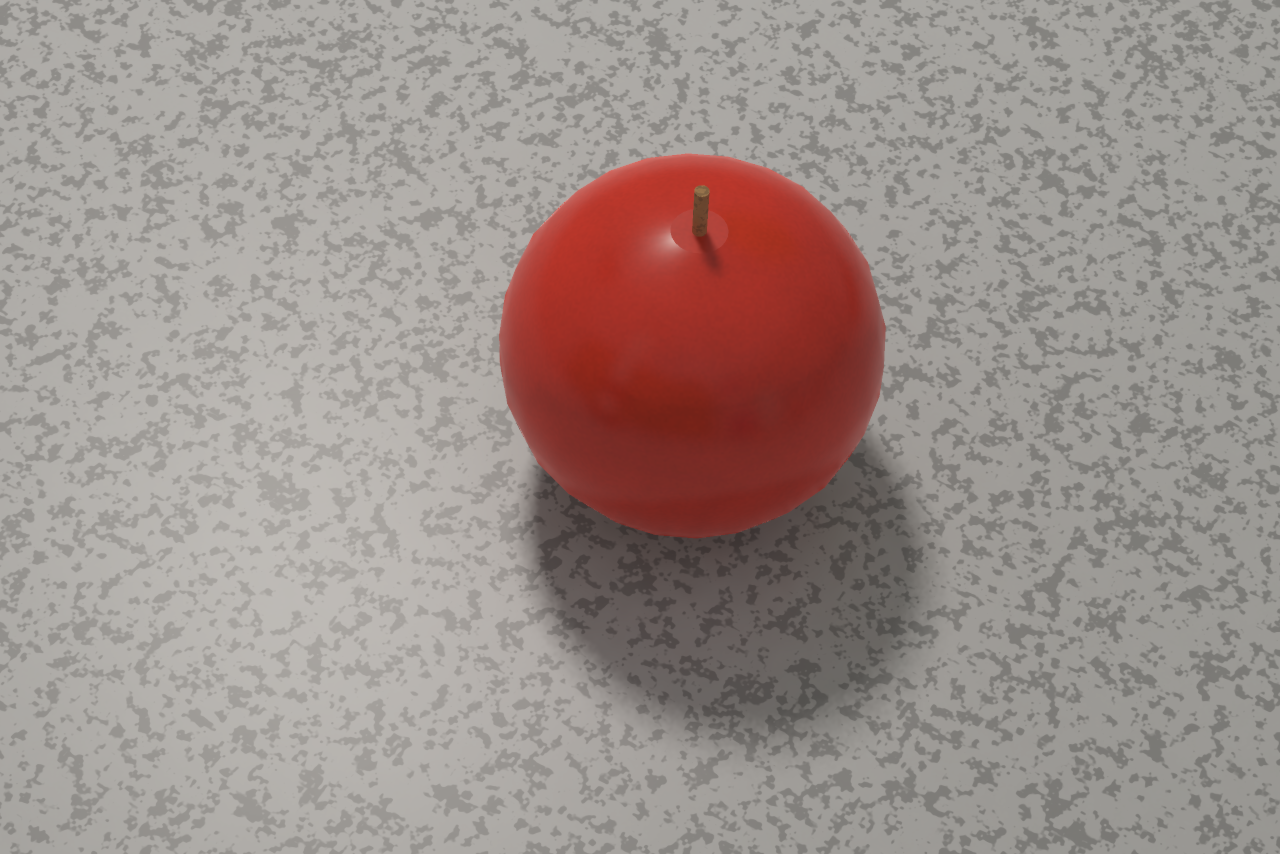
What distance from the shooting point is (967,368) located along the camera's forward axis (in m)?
0.553

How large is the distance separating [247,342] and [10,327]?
4.5cm

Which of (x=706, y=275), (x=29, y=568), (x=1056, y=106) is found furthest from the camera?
(x=1056, y=106)

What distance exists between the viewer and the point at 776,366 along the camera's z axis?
48.5cm

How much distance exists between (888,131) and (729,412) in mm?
124

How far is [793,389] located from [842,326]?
0.049 ft

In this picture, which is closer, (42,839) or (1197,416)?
(42,839)

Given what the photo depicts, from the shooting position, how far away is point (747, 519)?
0.503 m

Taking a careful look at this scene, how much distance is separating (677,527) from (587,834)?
2.15 inches

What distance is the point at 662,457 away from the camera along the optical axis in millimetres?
488

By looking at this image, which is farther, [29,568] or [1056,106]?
[1056,106]

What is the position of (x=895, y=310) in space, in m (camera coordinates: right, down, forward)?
(0.049, -0.022, 0.561)

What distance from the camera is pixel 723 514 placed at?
49.8 centimetres

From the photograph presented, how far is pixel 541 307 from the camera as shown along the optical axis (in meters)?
0.494

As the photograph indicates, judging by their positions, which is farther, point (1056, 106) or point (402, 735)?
point (1056, 106)

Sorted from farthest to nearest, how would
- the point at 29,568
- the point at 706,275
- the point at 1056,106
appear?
1. the point at 1056,106
2. the point at 29,568
3. the point at 706,275

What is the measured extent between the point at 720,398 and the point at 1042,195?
4.86 inches

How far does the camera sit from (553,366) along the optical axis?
491 millimetres

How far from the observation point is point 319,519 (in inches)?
20.81

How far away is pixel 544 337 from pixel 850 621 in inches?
3.04

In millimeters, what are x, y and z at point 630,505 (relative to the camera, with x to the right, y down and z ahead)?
(-2, 13, 499)

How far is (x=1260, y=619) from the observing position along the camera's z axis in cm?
52.1

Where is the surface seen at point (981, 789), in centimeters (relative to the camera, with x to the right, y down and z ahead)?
(5.8, 6.2, 49.9)
